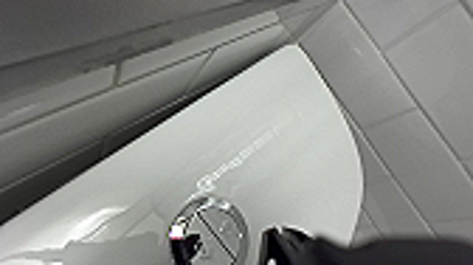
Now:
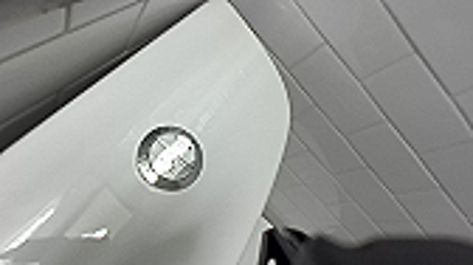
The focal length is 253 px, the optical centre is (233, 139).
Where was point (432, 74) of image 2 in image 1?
out of view
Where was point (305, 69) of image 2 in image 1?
[385, 132]
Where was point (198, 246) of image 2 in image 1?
out of view
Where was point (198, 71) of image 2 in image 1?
[258, 129]
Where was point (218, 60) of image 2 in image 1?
[282, 116]
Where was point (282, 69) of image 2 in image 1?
[356, 127]
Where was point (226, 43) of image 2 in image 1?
[295, 97]
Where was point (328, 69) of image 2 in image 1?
[416, 137]
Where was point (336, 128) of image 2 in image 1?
[417, 207]
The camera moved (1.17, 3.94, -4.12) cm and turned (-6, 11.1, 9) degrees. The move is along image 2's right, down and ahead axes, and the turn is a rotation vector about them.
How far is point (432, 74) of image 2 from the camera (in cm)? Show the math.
Match in image 1: out of view, so can't triangulate
Depth by eye ≈ 32.1 cm
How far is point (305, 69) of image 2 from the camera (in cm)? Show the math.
Match in image 1: (385, 132)
Lens distortion: small
Corrected for the turn = (385, 132) rotated by (6, -11.1, -9) degrees = (321, 89)
Disparity in y = 89 - 69 = 20 px
Pixels from centre = 89 - 139 = -50 px
Depth = (focal length × move down - pixels from centre × move ahead) / disparity = (253 × 3.94 - (-50) × (-4.12)) / 20 = (996.82 - 206) / 20 = 790.82 / 20 = 39.5 cm
